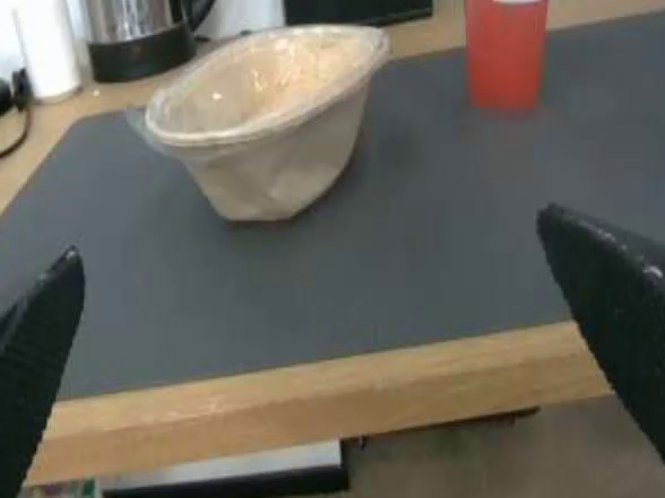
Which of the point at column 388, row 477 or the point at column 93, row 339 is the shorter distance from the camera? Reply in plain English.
The point at column 93, row 339 is nearer.
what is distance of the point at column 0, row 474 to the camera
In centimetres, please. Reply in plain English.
Depth: 8.5 cm.
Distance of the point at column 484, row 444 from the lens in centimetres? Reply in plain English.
It's about 147.7 cm away.
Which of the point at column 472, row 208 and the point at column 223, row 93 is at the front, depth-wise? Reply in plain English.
That would be the point at column 472, row 208.
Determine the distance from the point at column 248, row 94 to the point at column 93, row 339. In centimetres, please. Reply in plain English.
Straight line: 20.7 cm.
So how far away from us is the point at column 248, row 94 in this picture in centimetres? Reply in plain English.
About 44.5 cm.
